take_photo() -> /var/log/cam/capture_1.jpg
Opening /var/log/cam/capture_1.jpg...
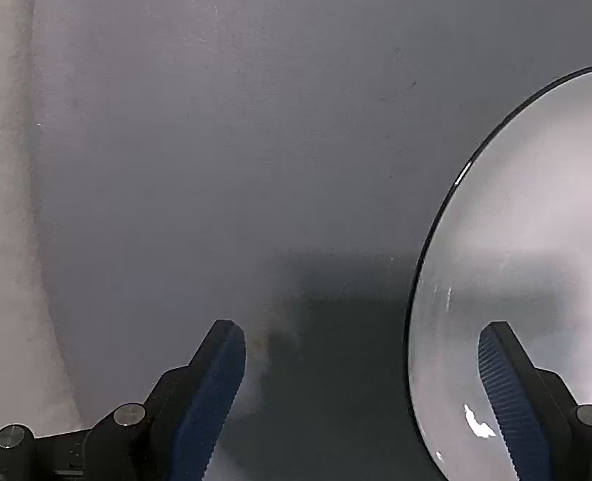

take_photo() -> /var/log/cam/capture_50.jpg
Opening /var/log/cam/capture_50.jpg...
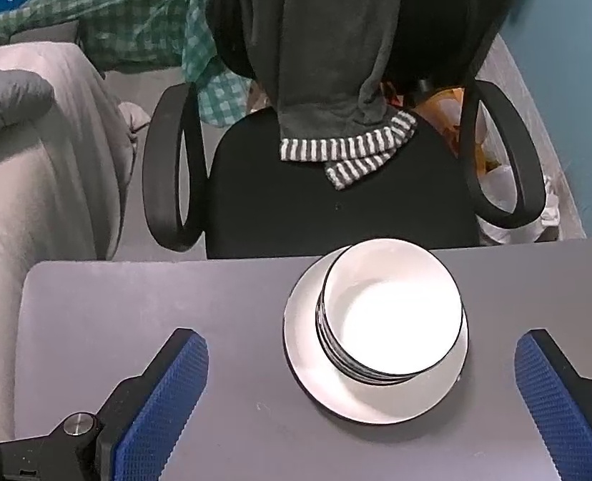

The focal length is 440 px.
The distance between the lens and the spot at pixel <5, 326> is 64.7 cm.
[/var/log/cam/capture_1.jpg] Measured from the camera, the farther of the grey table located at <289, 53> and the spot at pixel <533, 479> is the grey table located at <289, 53>.
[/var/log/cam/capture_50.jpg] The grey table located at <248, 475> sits 36.2 cm from the camera.
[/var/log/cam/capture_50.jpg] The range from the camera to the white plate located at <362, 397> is 34.9 cm.
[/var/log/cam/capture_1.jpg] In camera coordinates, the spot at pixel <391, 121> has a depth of 13.1 cm.
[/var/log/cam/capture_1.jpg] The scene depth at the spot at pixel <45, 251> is 14.3 cm.
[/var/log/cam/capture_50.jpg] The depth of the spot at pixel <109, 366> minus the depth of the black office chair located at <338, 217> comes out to -31.1 cm.
